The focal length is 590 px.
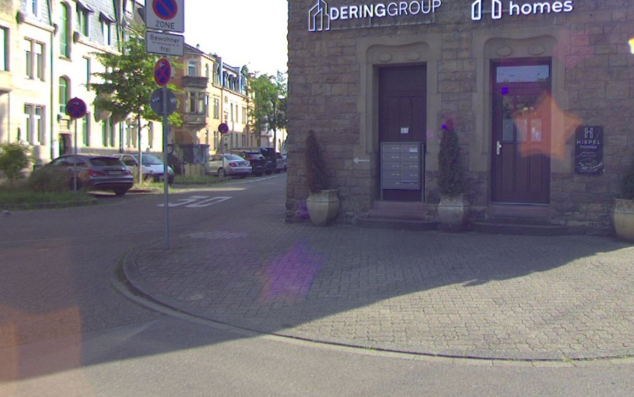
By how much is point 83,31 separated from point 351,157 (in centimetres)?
3543

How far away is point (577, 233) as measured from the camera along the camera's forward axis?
381 inches

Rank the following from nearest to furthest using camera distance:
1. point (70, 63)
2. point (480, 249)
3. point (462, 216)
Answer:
1. point (480, 249)
2. point (462, 216)
3. point (70, 63)

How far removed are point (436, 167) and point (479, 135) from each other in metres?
0.97

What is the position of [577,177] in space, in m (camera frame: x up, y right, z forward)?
(0.33, 4.49, 9.79)

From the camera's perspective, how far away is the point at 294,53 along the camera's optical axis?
11.8 meters

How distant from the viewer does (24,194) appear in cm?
1738

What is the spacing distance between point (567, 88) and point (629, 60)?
1078 mm

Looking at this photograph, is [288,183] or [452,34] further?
[288,183]

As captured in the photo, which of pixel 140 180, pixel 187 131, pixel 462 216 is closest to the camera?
pixel 462 216

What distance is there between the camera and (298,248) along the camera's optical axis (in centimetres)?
888

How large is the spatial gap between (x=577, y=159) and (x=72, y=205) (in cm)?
1382

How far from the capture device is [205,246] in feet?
30.8

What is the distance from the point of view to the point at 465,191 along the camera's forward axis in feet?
33.6

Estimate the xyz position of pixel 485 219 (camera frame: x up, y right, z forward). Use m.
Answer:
(-0.38, 3.05, 10.47)

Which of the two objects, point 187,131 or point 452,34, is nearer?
point 452,34

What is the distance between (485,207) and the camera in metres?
10.5

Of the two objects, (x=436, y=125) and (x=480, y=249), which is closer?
(x=480, y=249)

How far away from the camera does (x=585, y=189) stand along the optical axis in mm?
9739

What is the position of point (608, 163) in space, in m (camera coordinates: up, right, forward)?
(0.56, 4.94, 9.56)

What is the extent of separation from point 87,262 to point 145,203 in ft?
32.1

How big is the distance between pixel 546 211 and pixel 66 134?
3538 cm

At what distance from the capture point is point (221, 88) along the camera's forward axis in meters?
72.1
